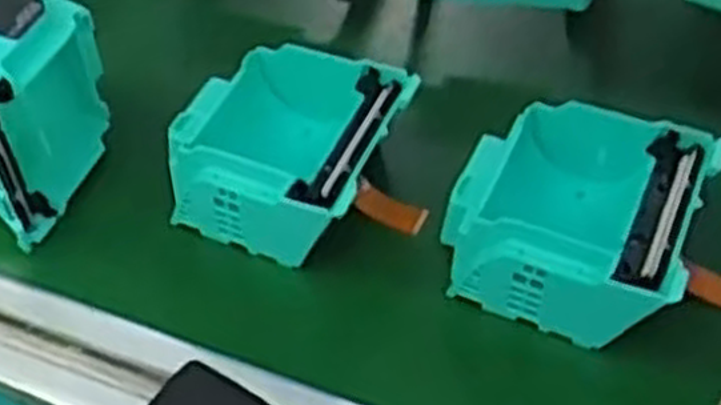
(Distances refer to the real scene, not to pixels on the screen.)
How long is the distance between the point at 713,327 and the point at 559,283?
0.063m

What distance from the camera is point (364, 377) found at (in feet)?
1.250

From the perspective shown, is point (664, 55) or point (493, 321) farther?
point (664, 55)

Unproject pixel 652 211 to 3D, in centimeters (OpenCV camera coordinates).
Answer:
(9.7, 0.3, 34.8)

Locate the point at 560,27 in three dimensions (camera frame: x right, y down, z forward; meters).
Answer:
(0.088, -0.077, 0.459)

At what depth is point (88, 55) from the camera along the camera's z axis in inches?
15.59

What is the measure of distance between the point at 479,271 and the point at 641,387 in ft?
0.218

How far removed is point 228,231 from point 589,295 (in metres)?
0.130

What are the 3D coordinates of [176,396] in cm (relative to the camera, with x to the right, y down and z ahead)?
(-5.8, 6.1, 32.3)

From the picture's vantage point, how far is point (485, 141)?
37.2cm

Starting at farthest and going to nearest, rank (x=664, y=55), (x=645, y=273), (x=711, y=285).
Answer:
(x=664, y=55)
(x=711, y=285)
(x=645, y=273)

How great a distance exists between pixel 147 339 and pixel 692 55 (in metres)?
0.245

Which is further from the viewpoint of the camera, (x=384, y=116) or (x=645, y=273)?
(x=384, y=116)

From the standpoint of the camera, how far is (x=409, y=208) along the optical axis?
0.391 m

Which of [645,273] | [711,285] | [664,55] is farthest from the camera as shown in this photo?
[664,55]

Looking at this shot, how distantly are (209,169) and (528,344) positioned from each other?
12.5cm

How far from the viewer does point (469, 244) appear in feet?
1.134

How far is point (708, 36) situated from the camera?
1.391ft

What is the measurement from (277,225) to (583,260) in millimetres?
103

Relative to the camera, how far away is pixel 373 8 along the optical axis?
487mm

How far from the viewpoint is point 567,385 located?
35.5 centimetres

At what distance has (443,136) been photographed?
420 mm
